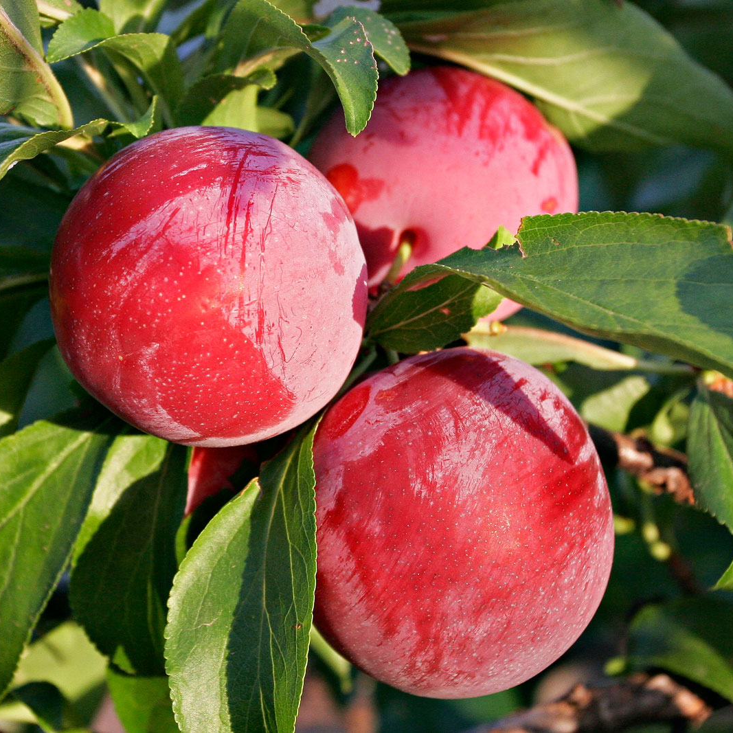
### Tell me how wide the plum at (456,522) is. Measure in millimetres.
55 millimeters

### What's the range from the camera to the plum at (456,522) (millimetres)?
171 millimeters

